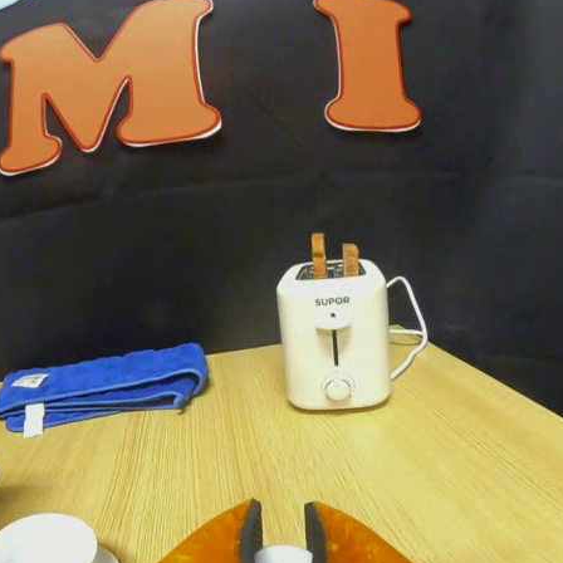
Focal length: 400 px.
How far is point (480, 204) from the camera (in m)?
0.666
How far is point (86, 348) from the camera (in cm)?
68.8
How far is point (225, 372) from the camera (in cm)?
65.4
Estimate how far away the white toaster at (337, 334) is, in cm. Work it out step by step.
Physical span ~ 12.5 cm
Edge pixels: (280, 337), (388, 332)
Span in the image = sqrt((388 - 280)**2 + (337 - 332)**2) = 108 px
Distance from the camera = focal length * physical span / span in the image = 400 * 12.5 / 108 = 46.3 cm
